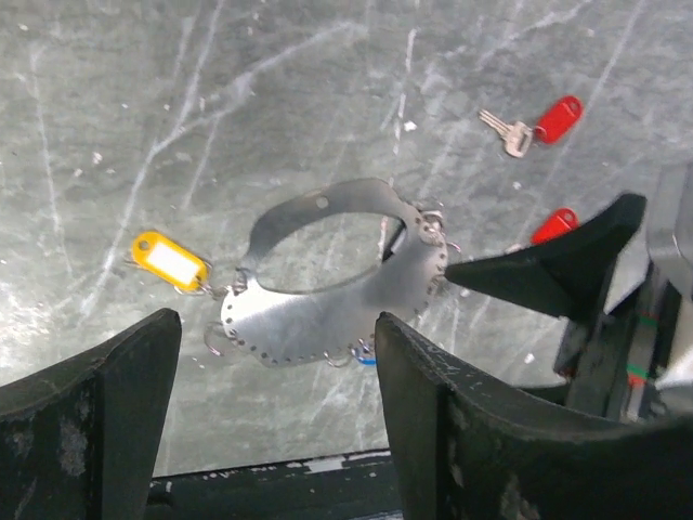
Comparing the yellow-tagged key near (159, 255) and the silver key near (513, 132), the smaller distance from the camera belongs to the yellow-tagged key.
A grasp on the yellow-tagged key near (159, 255) requires a jaw opening of about 23 millimeters.
End to end, the yellow-tagged key near (159, 255) spans about 49 millimeters.
